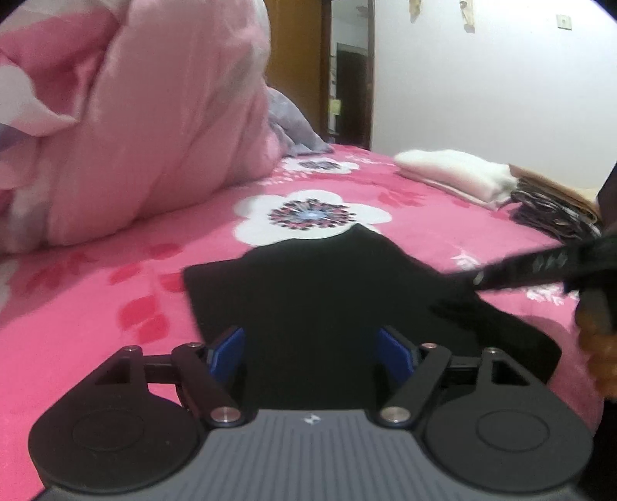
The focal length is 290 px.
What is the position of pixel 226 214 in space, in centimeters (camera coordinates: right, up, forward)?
(-13.3, 8.2, 45.0)

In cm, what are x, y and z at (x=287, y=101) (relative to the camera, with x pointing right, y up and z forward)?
(-7.2, 52.9, 83.4)

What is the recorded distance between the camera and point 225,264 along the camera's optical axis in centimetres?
29.5

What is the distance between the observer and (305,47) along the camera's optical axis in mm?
2084

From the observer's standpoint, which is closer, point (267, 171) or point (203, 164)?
point (203, 164)

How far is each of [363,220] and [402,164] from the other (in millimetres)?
365

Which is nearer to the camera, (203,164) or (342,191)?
(203,164)

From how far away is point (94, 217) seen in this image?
0.325 meters

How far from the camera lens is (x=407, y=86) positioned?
1592mm

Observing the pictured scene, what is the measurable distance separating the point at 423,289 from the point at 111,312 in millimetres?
301

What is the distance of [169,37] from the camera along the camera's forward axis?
227 millimetres

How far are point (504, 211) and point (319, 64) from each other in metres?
2.539

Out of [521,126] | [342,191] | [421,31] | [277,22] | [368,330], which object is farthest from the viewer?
[277,22]

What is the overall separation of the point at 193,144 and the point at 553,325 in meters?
0.507

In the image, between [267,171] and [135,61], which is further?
[267,171]

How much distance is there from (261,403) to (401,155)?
0.714 m

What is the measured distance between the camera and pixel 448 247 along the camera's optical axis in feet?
1.139

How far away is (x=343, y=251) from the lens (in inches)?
12.32

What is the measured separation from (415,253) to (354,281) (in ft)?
0.359

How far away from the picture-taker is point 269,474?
0.043 metres

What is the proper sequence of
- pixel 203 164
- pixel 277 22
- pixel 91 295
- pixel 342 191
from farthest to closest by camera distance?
pixel 277 22 → pixel 342 191 → pixel 203 164 → pixel 91 295

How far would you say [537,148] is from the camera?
1.001m

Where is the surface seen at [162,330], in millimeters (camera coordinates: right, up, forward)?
(-124, -55, 218)
